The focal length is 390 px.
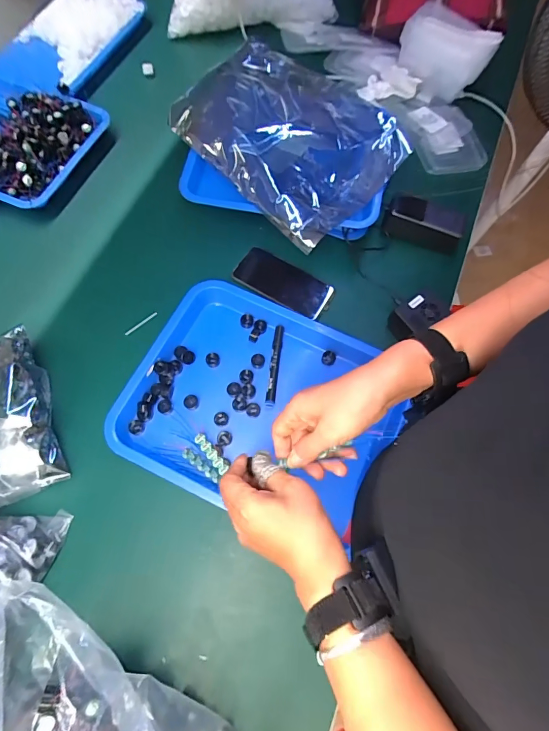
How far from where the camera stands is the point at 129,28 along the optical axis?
76.2 centimetres

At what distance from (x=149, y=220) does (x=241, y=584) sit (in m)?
0.551

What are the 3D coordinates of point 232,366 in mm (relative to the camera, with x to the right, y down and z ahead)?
(-64, 1, 599)

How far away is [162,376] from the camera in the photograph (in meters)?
0.581

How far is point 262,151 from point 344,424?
50.4cm

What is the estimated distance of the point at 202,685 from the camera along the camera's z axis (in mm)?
463

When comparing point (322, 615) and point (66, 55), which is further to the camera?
point (66, 55)

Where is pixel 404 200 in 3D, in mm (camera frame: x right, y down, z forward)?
(221, -281, 671)

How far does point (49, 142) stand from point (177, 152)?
0.220 metres

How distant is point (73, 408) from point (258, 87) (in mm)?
595

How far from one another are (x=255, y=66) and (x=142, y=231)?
30.8 cm

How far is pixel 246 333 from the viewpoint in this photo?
0.624m

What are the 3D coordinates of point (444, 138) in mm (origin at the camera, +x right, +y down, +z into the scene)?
(324, -434, 753)

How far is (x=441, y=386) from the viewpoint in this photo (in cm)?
35.3

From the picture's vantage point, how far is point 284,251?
25.49 inches

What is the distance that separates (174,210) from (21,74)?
0.445 meters

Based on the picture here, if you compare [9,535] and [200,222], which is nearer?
[9,535]

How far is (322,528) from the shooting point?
1.061 feet

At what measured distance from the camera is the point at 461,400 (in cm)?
29.1

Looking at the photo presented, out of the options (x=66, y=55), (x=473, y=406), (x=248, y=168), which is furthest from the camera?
(x=66, y=55)

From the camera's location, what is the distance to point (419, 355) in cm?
35.2

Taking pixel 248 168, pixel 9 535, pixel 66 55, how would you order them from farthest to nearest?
pixel 66 55, pixel 248 168, pixel 9 535

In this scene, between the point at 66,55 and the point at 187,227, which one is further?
the point at 66,55
